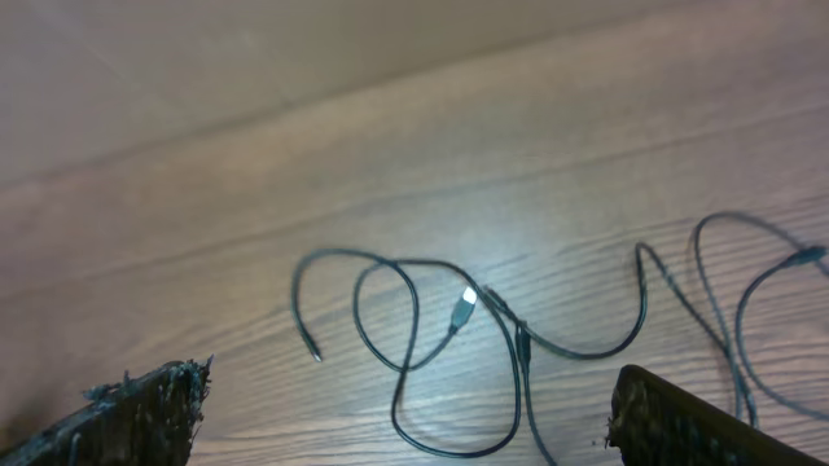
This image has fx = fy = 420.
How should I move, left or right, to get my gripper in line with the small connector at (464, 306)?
Going by the photo, right.

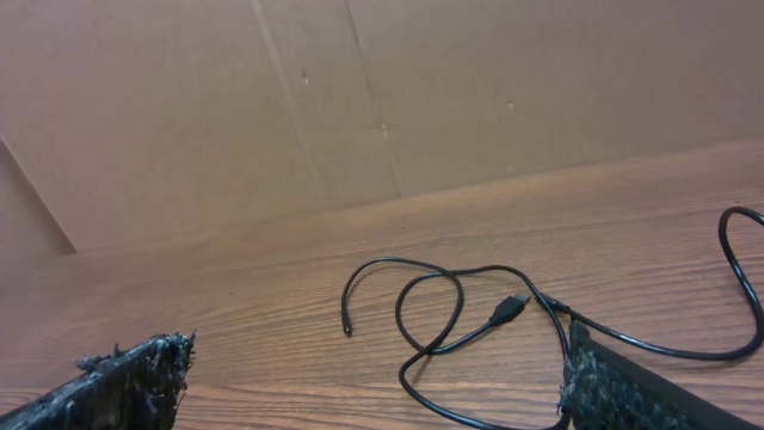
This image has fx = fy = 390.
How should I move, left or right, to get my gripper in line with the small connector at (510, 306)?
Going by the photo, right.

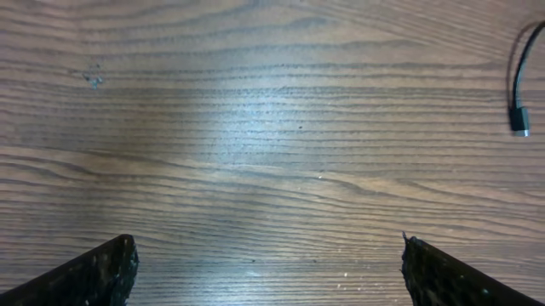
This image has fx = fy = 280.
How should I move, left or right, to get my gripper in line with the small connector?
Going by the photo, right.

